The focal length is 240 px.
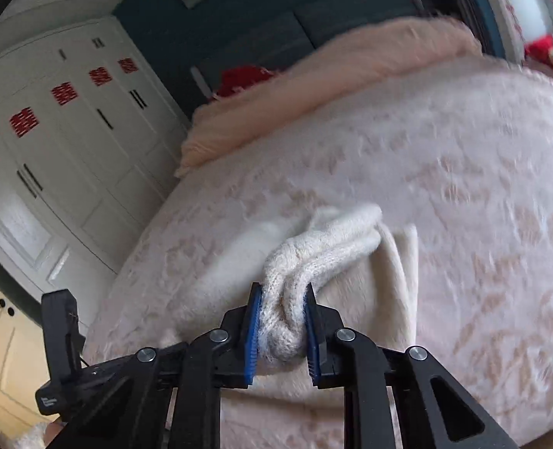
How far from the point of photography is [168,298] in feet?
1.515

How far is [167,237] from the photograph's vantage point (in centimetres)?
70.3

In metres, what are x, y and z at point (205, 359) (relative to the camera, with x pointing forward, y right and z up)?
(0.065, -0.023, -0.043)

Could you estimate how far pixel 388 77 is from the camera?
2.718ft

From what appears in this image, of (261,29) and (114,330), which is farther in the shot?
(261,29)

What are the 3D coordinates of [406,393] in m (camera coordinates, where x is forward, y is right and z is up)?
(0.051, 0.040, -0.052)

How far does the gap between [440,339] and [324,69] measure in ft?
3.507

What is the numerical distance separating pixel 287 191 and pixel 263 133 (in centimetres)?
57.5

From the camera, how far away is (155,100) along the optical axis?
5.792 ft

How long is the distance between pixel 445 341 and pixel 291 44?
1.863 meters

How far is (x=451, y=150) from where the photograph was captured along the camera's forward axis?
343 mm

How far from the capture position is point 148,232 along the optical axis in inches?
33.31

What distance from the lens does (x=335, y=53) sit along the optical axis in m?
0.979

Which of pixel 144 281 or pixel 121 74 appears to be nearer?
pixel 144 281

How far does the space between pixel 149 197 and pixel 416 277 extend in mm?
1769

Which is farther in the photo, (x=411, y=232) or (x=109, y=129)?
(x=109, y=129)

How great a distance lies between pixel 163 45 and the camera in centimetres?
156.1

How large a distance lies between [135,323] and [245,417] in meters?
0.381

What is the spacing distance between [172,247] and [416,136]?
26.76 inches

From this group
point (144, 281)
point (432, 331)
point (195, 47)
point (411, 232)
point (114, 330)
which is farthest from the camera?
point (195, 47)

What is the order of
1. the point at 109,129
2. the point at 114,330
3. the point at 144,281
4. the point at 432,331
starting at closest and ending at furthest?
1. the point at 432,331
2. the point at 114,330
3. the point at 144,281
4. the point at 109,129

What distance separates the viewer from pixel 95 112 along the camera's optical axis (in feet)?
4.001

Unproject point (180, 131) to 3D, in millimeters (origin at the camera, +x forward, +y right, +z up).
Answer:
(2004, -903, 878)
